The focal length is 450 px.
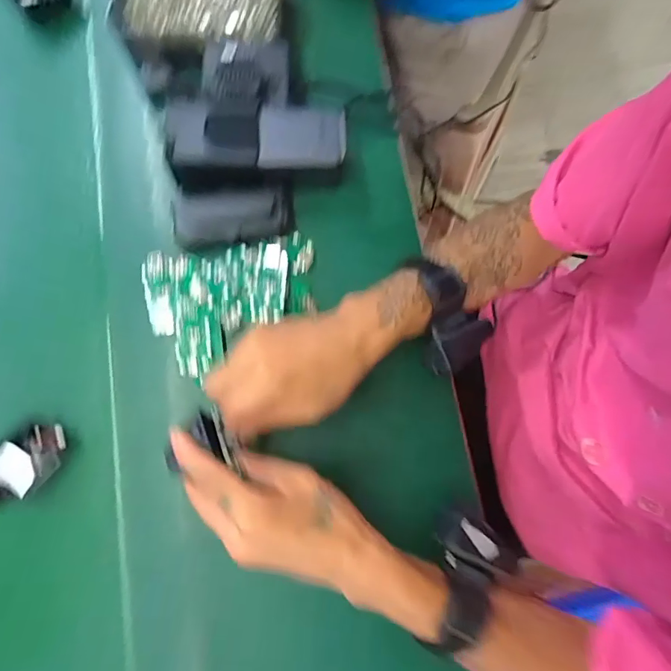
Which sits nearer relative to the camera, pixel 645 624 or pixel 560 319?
pixel 645 624

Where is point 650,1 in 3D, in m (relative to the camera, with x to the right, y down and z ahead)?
(0.947, -1.006, 1.358)

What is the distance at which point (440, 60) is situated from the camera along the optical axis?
1.991 feet

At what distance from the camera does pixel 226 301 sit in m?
0.404

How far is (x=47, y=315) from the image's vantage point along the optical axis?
474mm

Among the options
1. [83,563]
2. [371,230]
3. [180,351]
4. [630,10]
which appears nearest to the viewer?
[180,351]

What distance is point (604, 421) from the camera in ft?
1.291

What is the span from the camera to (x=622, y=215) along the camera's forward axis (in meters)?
0.314

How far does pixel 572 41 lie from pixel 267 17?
1.276m

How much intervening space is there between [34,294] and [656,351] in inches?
21.84

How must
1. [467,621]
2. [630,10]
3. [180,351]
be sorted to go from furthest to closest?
[630,10] > [180,351] > [467,621]

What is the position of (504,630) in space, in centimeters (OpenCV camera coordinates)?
(11.4, 19.8, 30.8)

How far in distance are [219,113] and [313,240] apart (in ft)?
0.448

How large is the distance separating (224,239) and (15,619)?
591mm

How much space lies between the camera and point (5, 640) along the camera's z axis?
0.578m

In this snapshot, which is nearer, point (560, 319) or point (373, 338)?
point (373, 338)

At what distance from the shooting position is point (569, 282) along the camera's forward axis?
0.486 meters

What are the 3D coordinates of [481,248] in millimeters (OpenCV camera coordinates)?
(124, -74, 384)

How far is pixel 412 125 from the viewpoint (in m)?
0.464

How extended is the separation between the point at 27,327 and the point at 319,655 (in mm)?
421

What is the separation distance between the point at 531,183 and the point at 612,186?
1034mm

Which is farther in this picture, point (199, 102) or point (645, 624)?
point (199, 102)

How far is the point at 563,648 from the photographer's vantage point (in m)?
0.320
